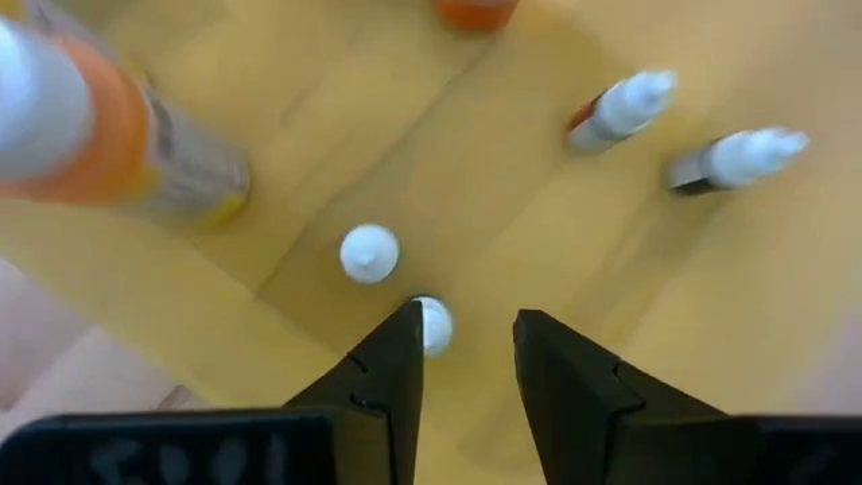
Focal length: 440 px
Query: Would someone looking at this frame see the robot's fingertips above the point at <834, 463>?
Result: Yes.
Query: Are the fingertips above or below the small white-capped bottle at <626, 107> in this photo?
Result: In the photo, the fingertips are below the small white-capped bottle at <626, 107>.
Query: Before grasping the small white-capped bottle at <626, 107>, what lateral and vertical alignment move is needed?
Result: In the plane perpendicular to the gripper's axis, the tool must move to align with the small white-capped bottle at <626, 107> by 51 mm to the right and 50 mm up.
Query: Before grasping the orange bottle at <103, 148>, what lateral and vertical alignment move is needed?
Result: In the plane perpendicular to the gripper's axis, the tool must move to align with the orange bottle at <103, 148> by 77 mm to the left and 44 mm up.
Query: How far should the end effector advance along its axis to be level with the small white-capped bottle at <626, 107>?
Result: The remaining forward travel before the fingers are even with the small white-capped bottle at <626, 107> is 50 mm.
